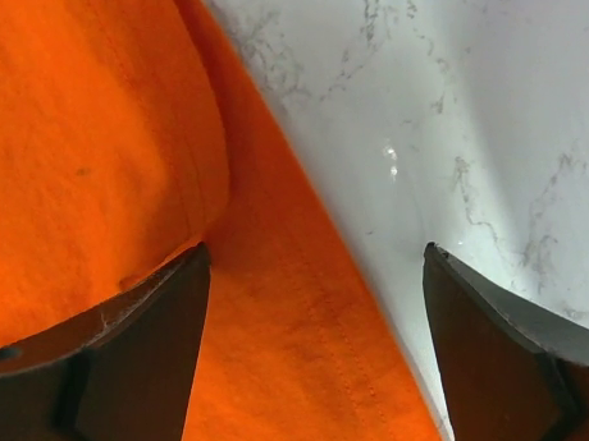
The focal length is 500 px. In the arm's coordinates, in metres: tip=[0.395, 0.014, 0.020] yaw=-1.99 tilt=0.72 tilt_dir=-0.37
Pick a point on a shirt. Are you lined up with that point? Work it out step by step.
Shirt: at (298, 368)
Where the gripper would land if lowered vertically: (315, 256)
Gap right in the picture ≈ -0.006 m
Gap up in the picture ≈ -0.038 m
Picture right, in the arm's axes = (cos(yaw), sin(yaw)) = (cos(-1.99), sin(-1.99)) = (-0.407, -0.913)
Picture up, in the arm's axes = (-sin(yaw), cos(yaw)) = (0.913, -0.407)
Move = gap right * picture right + gap up * picture up = -0.006 * (-0.407, -0.913) + (-0.038) * (0.913, -0.407) = (-0.032, 0.021) m
Target = tip + move = (0.395, 0.014) + (-0.032, 0.021) = (0.363, 0.035) m
Distance to move = sqrt((-0.032)^2 + 0.021^2) = 0.038 m
Lined up (within 0.02 m)? 0.038 >= 0.02, so no
